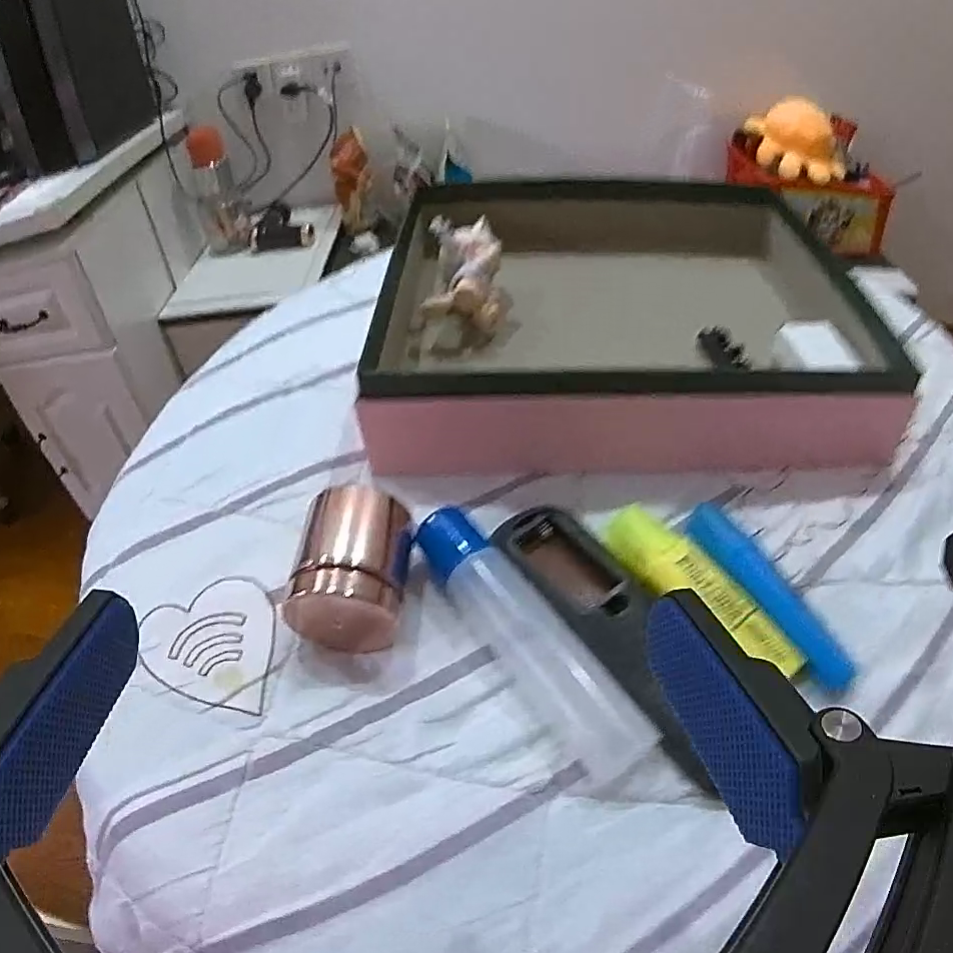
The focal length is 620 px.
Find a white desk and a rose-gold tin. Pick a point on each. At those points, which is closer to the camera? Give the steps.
White desk: at (32, 257), depth: about 80.1 cm
Rose-gold tin: at (346, 583), depth: about 21.1 cm
Comparison: 21.1 < 80.1
Answer: rose-gold tin
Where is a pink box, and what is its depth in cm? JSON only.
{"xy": [632, 433], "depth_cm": 26.1}
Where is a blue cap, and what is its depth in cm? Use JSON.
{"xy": [450, 539], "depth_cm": 23.3}
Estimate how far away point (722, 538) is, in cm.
22.3
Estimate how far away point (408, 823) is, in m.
0.171
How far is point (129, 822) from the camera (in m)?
0.178
